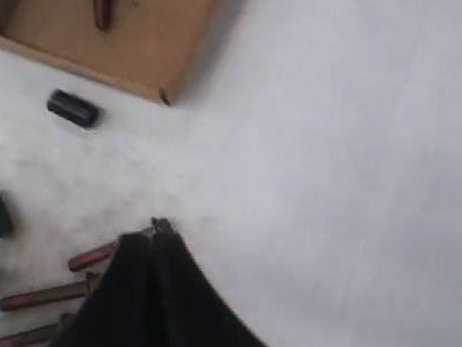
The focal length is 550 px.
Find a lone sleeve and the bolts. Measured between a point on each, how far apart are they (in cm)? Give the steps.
Lone sleeve: at (73, 109), depth: about 40.1 cm
Bolts: at (45, 298), depth: about 38.2 cm
Offset in the image plane: about 13.1 cm
Depth offset = 40.1 - 38.2 = 1.9 cm
Distance = sqrt(offset in the image plane^2 + depth offset^2) = sqrt(13.1^2 + 1.9^2) = 13.2 cm
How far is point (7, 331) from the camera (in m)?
0.387
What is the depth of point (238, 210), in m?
0.380
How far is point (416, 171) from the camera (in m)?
0.367
